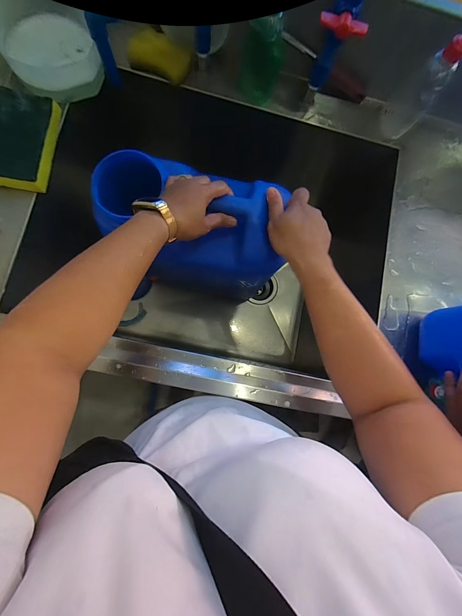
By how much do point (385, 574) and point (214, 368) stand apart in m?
0.308

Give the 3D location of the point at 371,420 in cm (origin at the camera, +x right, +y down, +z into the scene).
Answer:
(15.0, 11.9, 29.3)

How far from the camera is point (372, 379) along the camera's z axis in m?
0.305

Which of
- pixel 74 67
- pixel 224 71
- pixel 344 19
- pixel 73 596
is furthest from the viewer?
pixel 224 71

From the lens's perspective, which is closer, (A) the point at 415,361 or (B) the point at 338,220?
(A) the point at 415,361

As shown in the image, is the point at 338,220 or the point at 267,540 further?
the point at 338,220

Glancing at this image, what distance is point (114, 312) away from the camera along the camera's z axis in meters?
0.276

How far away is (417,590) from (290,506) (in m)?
0.069

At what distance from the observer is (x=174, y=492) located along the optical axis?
19.3 centimetres

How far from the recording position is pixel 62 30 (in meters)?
0.450

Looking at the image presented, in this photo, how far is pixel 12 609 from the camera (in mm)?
115

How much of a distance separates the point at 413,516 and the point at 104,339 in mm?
293

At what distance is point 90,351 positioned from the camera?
0.249 metres

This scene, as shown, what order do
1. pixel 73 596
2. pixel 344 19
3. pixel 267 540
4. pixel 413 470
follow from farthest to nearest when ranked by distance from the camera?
pixel 344 19 > pixel 413 470 > pixel 267 540 > pixel 73 596

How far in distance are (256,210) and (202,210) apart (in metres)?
0.087

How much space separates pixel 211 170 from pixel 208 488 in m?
0.864

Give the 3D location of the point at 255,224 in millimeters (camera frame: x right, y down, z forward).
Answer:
(37, -127, 418)

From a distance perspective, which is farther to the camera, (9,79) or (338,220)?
(338,220)

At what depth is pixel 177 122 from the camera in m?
0.745

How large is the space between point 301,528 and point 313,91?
626 millimetres

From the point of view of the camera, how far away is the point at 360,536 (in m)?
0.160

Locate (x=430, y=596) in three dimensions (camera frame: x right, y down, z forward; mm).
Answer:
(100, 144, 137)

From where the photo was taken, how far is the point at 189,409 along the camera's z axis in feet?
1.209
